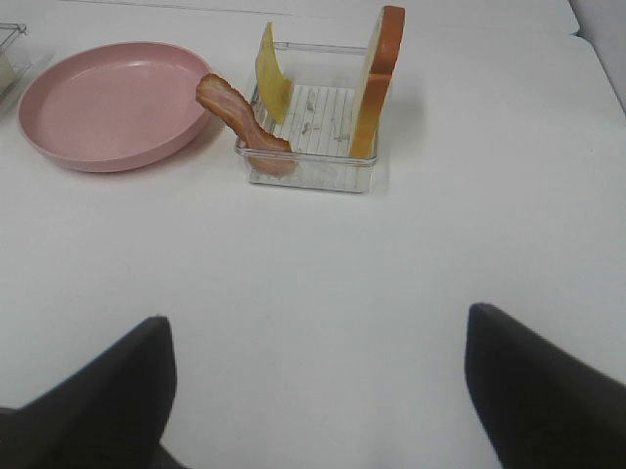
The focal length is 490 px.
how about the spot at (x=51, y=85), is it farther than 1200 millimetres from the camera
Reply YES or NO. NO.
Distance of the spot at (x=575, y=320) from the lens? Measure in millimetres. 392 millimetres.
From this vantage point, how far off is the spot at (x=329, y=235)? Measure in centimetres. 44.5 centimetres.
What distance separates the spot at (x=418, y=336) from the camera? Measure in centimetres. 38.2 centimetres.
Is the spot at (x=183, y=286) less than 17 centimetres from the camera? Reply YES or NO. NO.
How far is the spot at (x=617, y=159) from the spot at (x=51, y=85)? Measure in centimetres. 61.7 centimetres.
